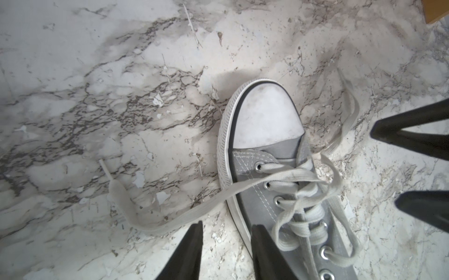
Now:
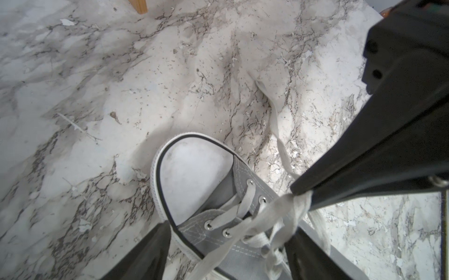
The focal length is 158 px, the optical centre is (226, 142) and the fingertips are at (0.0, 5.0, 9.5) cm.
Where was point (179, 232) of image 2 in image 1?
[231, 155]
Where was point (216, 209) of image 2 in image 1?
[274, 158]
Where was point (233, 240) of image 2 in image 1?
[269, 193]
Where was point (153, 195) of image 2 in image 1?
[228, 111]
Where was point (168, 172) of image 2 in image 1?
[253, 101]
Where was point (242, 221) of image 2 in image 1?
[289, 183]
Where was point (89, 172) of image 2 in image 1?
[181, 64]
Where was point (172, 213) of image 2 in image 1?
[236, 135]
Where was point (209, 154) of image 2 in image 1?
[290, 112]
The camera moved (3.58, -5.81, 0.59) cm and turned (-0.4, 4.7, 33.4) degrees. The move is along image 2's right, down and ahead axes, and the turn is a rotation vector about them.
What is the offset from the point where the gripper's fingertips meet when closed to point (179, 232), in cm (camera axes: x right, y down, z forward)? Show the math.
Same point in image 1: (231, 155)
Lens distortion: small
Without the rotation = (231, 155) rotated by (0.4, -4.7, -33.4) degrees = (225, 153)
Parallax in y = 153 − 232 = -79 px
Pixels from centre = 153 − 142 = 11 px
Depth = (focal length × move down − pixels from centre × move ahead) ÷ parallax = (158 × (-5.81) − 11 × 0.59) ÷ (-79) = (-917.98 − 6.49) ÷ (-79) = -924.47 ÷ (-79) = 11.7 cm
Right of the camera ≈ -3.5 cm
Down from the camera ≈ 6.3 cm
From the fingertips = (right, down, depth) − fingertips = (-3.5, 6.3, 11.7) − (0.0, 5.0, 9.5) = (-3.5, 1.3, 2.2) cm
Between the fingers? no
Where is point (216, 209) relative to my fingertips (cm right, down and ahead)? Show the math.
Same point in image 1: (274, 158)
Lens distortion: small
Without the rotation = (274, 158) rotated by (0.4, -4.7, -33.4) degrees = (261, 132)
Parallax in y = 132 − 209 = -77 px
Pixels from centre = 132 − 142 = -10 px
Depth = (focal length × move down − pixels from centre × move ahead) ÷ parallax = (158 × (-5.81) − (-10) × 0.59) ÷ (-77) = (-917.98 − (-5.9)) ÷ (-77) = -912.08 ÷ (-77) = 11.8 cm
Right of the camera ≈ -0.7 cm
Down from the camera ≈ 4.7 cm
From the fingertips = (right, down, depth) − fingertips = (-0.7, 4.7, 11.8) − (0.0, 5.0, 9.5) = (-0.7, -0.3, 2.3) cm
Between the fingers? no
